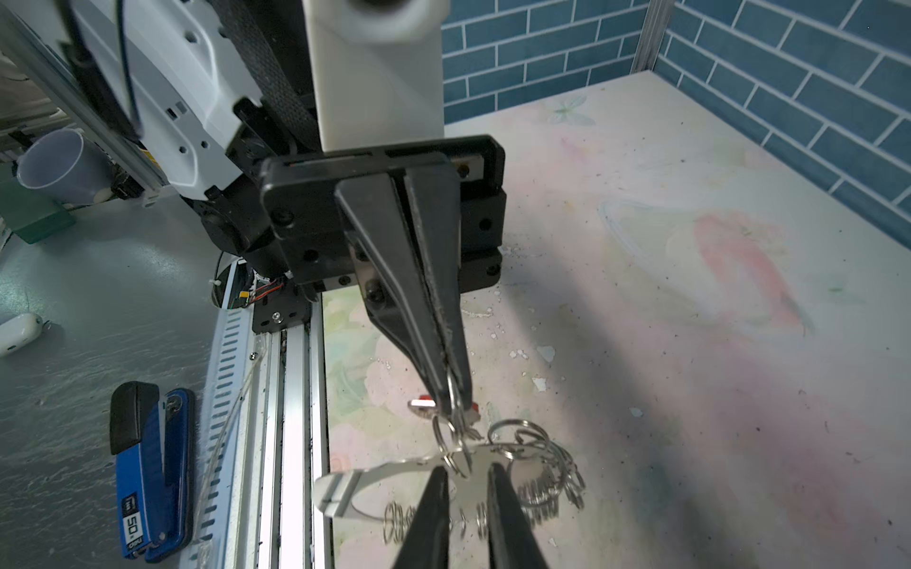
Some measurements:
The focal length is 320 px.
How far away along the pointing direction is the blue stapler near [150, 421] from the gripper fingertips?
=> 16.7 centimeters along the approach axis.
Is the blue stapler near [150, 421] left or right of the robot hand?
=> Going by the photo, left.
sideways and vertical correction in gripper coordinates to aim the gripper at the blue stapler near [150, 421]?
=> It's 31.1 centimeters left and 15.9 centimeters down in the gripper's frame.
